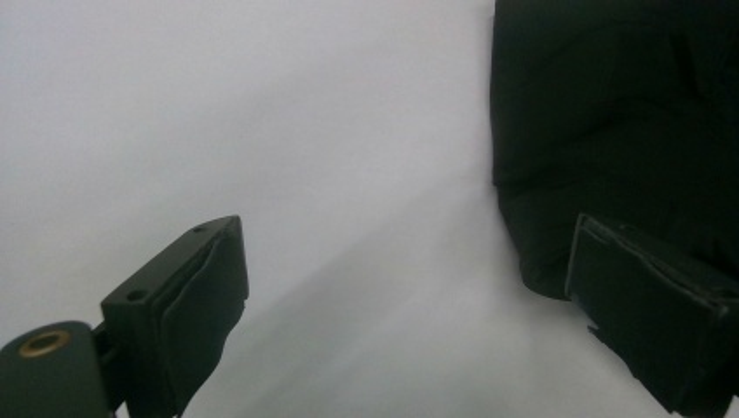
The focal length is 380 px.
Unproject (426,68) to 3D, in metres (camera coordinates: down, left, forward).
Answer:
(-0.074, -0.031, 0.199)

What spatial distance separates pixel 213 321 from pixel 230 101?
0.400ft

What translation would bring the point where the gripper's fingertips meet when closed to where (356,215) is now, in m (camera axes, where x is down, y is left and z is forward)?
(-0.004, 0.015, 0.042)

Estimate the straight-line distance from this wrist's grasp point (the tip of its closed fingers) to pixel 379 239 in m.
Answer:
0.039

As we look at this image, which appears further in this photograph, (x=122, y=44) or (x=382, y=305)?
(x=122, y=44)

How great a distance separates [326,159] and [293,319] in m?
0.069

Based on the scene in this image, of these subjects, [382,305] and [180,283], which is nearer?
[180,283]

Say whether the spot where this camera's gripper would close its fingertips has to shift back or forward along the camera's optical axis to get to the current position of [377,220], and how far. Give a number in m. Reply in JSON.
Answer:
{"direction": "forward", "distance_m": 0.042}

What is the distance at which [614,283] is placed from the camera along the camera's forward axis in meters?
0.076

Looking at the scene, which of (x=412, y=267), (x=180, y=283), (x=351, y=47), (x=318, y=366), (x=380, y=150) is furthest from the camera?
(x=351, y=47)

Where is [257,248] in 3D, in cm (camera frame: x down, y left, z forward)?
(1.5, 4.2, 14.2)

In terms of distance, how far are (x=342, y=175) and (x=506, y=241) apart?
0.245 ft

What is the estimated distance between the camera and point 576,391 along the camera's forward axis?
135 mm

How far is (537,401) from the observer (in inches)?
5.17

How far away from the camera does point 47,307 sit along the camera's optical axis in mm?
123

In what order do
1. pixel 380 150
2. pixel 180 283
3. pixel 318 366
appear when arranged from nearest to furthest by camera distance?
1. pixel 180 283
2. pixel 318 366
3. pixel 380 150

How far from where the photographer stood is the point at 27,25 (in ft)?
0.571

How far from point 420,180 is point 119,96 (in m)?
0.137

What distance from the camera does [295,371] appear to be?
4.91 inches

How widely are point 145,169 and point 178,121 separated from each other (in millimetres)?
26

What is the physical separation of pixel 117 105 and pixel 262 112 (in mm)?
61

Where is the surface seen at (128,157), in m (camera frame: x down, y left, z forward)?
(-0.020, 0.097, 0.151)

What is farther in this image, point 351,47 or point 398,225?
point 351,47

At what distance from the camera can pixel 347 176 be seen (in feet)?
0.531

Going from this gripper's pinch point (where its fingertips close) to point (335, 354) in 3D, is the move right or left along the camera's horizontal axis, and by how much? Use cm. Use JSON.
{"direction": "left", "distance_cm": 2.2}

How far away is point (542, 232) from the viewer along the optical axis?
0.502 feet

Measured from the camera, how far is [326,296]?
0.138m
